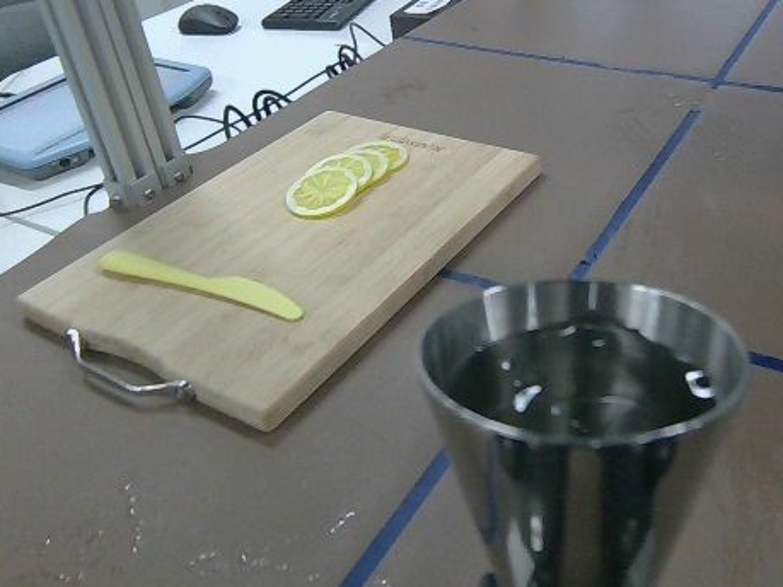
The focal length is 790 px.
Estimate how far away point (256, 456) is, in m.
0.44
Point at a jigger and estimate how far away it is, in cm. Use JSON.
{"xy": [582, 405], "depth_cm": 16.3}
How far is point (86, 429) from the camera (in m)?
0.46
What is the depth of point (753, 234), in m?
0.59
